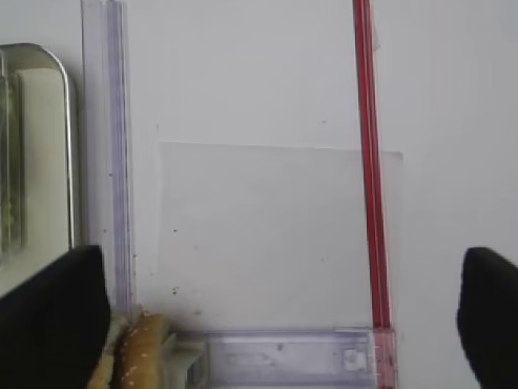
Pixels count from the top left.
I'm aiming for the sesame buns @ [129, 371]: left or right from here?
Left.
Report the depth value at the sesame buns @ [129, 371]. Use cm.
25.7 cm.
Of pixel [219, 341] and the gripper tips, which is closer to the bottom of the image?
Pixel [219, 341].
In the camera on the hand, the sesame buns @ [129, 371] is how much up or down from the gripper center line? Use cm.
Down: 12.5 cm.
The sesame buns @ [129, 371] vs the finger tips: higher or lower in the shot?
Lower.
